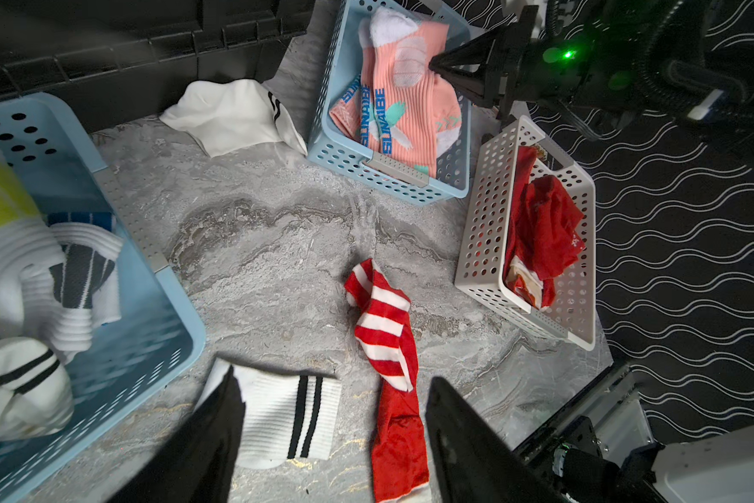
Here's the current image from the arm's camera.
What offset, measured in the gripper's frame, separates the fingertips from the white sock at 280,437?
1. 53 mm left, 199 mm up, 100 mm forward 2. 53 mm right, 199 mm down, 100 mm forward 3. 53 mm right, 199 mm up, 100 mm forward 4. 53 mm left, 199 mm down, 100 mm forward
4
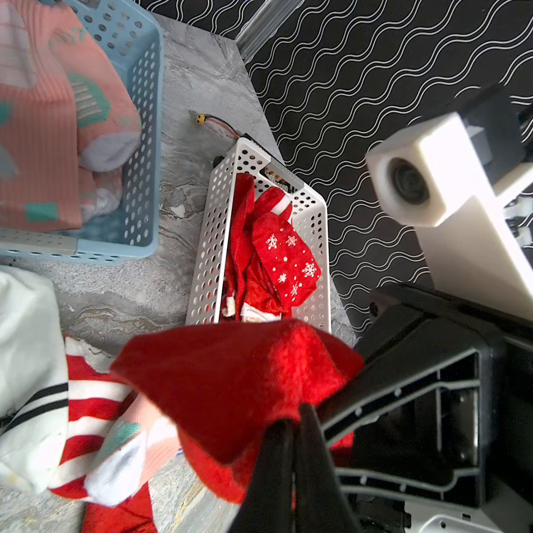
What offset, measured in the gripper's frame, separates the fingertips from the white basket at 247,158?
1. 74 mm right, 4 mm up, 404 mm forward 2. 74 mm left, 4 mm up, 404 mm forward
2
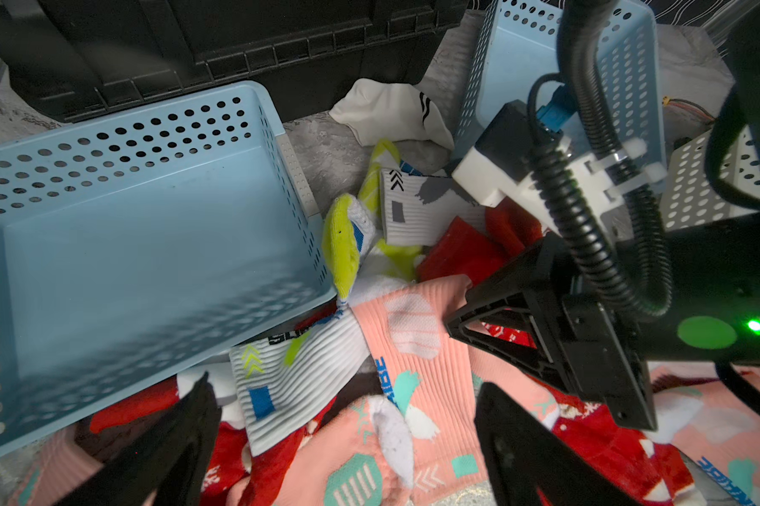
What offset, measured in the gripper's frame, separates the fingertips from the black toolbox at 96,57?
1. 180 mm left, 106 mm down, 174 mm forward 2. 180 mm right, 106 mm down, 174 mm forward 3. 180 mm left, 106 mm up, 174 mm forward 4. 180 mm right, 106 mm up, 174 mm forward
3
